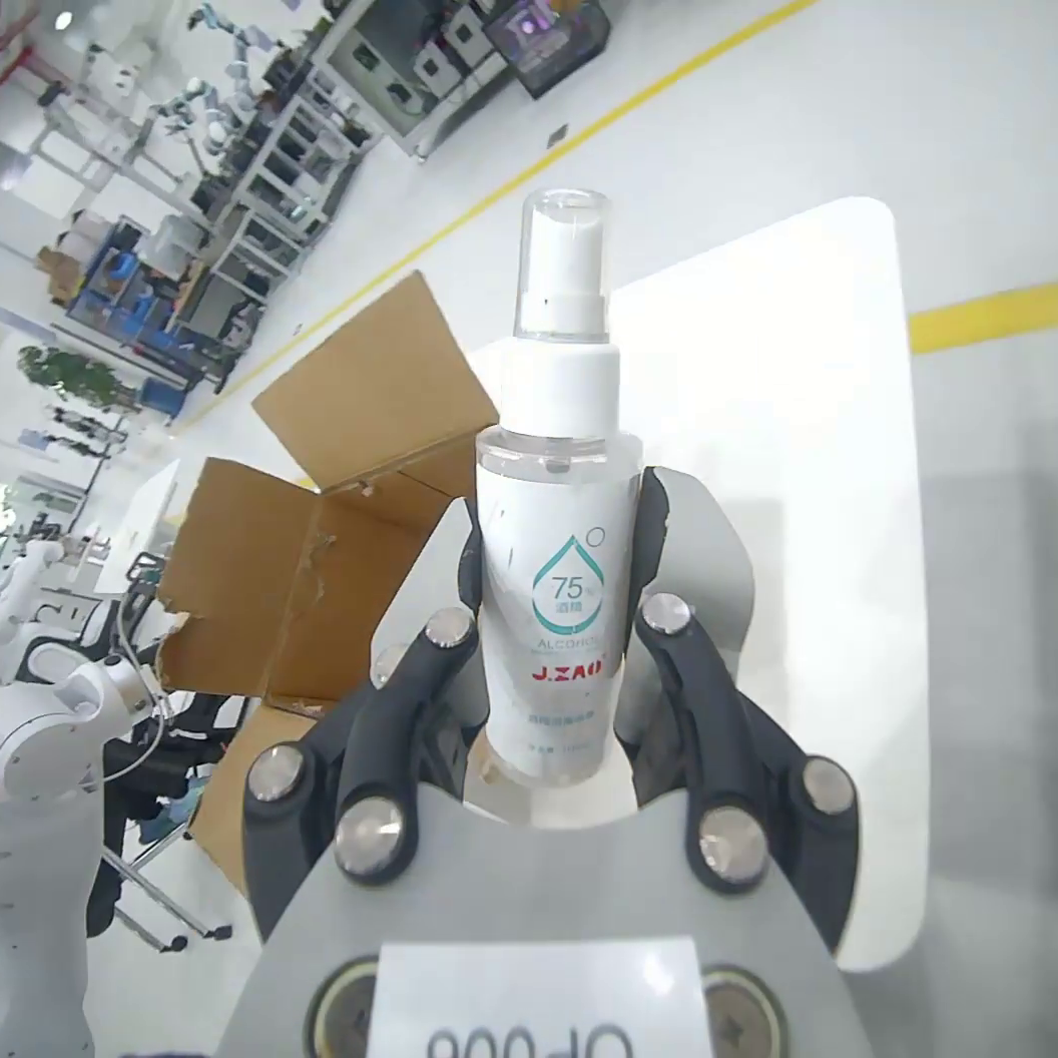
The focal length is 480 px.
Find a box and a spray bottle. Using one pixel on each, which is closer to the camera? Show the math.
Box: pixel (285, 578), depth ≈ 49.9 cm
Spray bottle: pixel (556, 472), depth ≈ 10.2 cm
Depths: 10.2 < 49.9
Closer: spray bottle
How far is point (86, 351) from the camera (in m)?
4.392
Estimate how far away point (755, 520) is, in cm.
38.3
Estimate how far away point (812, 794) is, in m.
0.065
